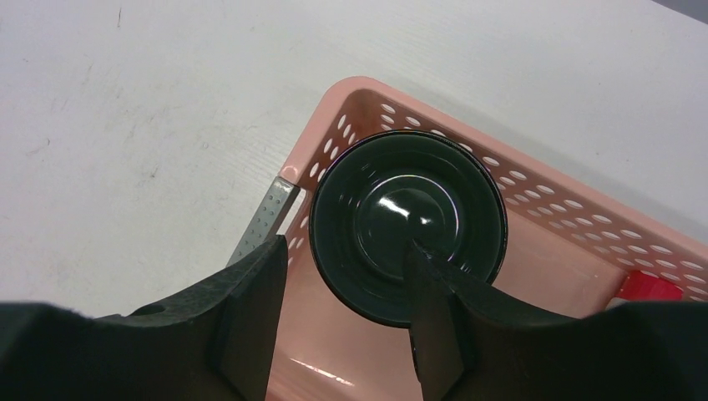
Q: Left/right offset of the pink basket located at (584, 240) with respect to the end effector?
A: 5.7 inches to the right
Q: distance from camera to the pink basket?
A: ~8.6 inches
